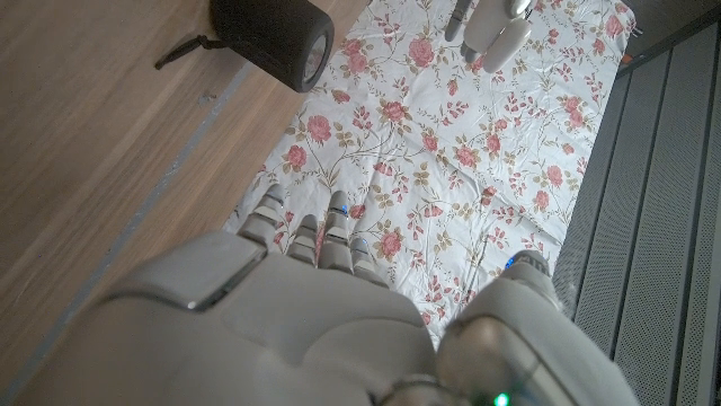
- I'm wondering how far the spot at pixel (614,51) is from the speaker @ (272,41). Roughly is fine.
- 122 centimeters
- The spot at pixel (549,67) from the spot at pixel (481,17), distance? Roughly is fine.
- 83 centimeters
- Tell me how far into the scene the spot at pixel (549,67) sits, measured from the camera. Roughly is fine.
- 82 centimeters
